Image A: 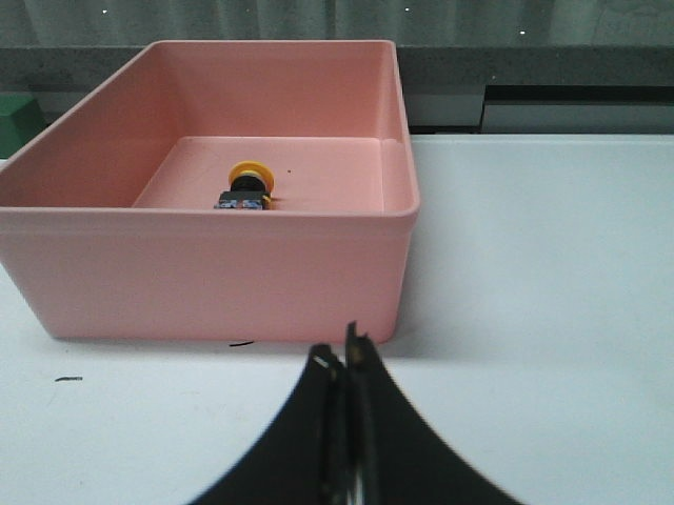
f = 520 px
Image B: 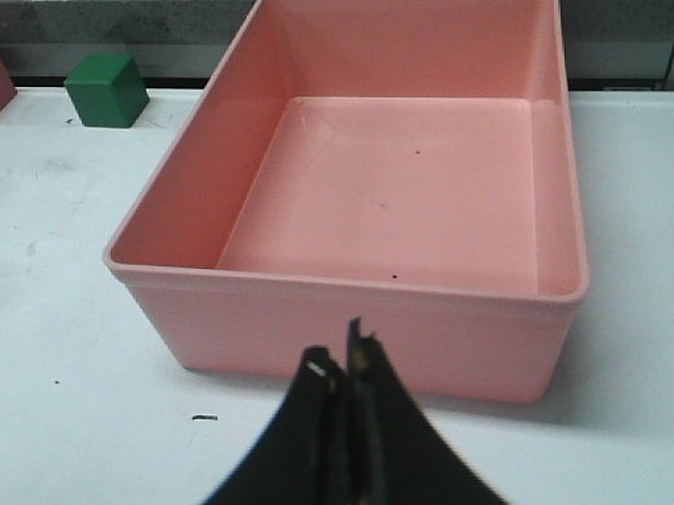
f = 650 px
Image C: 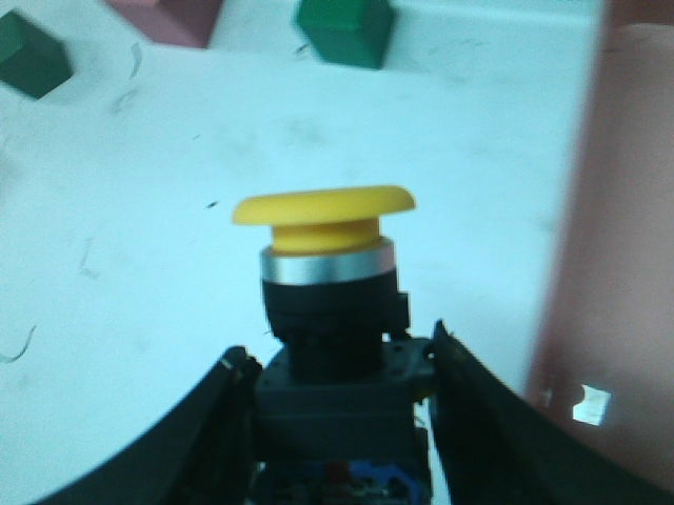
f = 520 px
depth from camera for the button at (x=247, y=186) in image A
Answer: 417 mm
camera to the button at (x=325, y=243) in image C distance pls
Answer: 101 mm
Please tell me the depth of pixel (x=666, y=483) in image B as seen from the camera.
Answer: 332 mm
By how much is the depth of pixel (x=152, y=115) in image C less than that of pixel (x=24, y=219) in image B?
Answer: 103 mm
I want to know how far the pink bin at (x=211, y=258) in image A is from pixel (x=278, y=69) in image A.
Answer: 305 mm
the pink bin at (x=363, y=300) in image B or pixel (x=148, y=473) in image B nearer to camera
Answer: the pink bin at (x=363, y=300) in image B
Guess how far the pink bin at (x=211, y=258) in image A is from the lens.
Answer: 278 mm
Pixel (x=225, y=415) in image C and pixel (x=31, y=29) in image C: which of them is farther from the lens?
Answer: pixel (x=31, y=29) in image C
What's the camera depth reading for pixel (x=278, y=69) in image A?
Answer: 523 mm
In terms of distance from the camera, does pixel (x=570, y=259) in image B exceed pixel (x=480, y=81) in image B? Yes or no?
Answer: no
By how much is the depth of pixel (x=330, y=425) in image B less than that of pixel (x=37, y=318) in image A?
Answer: 225 mm
